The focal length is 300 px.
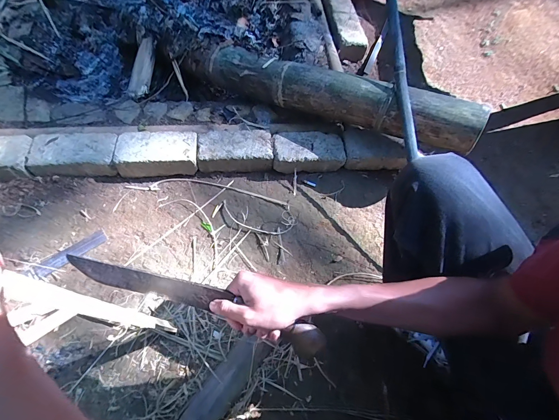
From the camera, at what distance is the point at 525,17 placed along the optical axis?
1467 mm

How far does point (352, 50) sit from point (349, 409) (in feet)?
3.746

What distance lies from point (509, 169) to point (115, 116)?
1.255 m

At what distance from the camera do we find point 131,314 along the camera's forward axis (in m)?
0.651

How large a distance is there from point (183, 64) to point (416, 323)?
96.1 cm

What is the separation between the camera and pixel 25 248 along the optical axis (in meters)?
0.713

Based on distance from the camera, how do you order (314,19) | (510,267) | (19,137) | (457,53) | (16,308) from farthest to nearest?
1. (457,53)
2. (314,19)
3. (19,137)
4. (16,308)
5. (510,267)

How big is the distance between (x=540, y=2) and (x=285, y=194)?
182.4 cm

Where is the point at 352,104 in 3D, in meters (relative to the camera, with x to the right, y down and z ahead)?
(0.191, -0.277, 0.787)

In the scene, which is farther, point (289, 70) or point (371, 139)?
point (371, 139)

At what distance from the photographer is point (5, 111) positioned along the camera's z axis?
848 mm

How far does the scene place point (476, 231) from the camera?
1.276ft

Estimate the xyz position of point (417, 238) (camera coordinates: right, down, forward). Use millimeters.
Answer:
(193, 40, 418)

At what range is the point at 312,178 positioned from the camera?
2.892ft

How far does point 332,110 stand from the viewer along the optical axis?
0.823 m

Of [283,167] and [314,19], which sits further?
[314,19]

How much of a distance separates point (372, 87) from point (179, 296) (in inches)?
26.50

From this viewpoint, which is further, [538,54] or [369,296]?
[538,54]

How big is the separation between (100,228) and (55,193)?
0.165 m

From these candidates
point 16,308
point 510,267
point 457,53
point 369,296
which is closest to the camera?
point 369,296

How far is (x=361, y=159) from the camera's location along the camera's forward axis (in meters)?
0.864

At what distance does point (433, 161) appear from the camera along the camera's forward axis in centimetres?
41.8

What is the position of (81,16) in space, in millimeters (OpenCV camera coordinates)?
(-759, -742, 1147)
